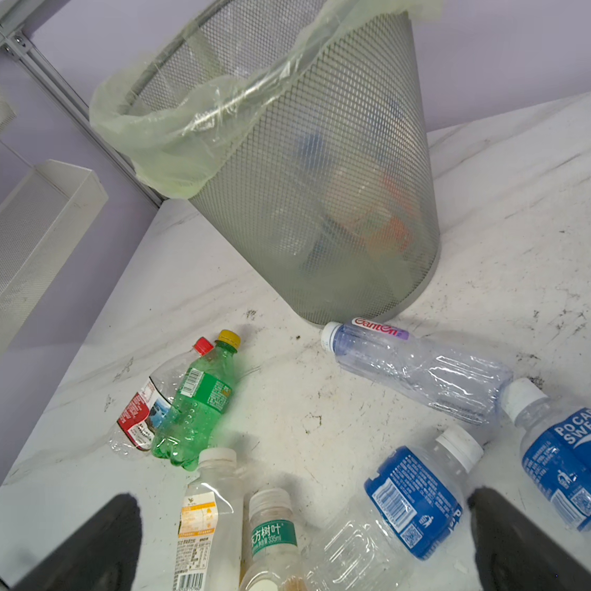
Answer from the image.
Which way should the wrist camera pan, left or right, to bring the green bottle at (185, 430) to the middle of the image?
left
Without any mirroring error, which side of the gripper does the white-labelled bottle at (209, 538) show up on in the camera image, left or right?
left
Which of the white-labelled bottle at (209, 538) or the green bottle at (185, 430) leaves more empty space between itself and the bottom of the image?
the green bottle
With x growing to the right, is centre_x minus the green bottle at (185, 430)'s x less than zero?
no
